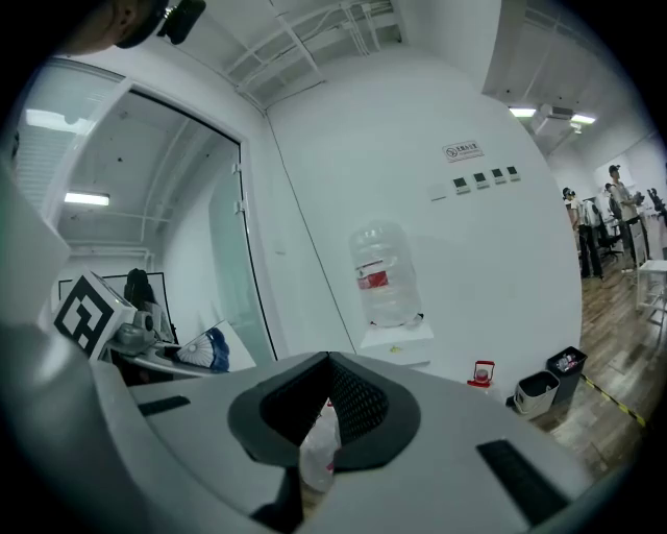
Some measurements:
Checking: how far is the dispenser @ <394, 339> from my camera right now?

22.9 inches

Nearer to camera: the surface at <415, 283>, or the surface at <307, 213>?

the surface at <415, 283>

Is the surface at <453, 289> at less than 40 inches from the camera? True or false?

true

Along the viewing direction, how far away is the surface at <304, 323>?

40.5 inches

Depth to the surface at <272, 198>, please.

42.9 inches

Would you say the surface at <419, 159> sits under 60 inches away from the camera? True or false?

true

